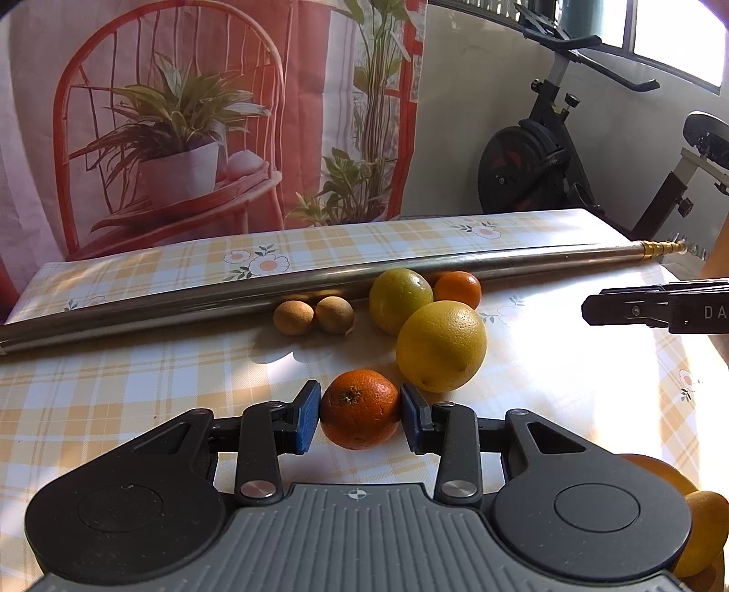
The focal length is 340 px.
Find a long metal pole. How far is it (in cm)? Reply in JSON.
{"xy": [256, 294], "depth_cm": 24.4}
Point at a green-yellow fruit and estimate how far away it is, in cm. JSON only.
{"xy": [401, 290], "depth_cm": 23.1}
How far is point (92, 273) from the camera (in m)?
0.29
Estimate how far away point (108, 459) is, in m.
0.06
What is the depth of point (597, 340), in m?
0.26
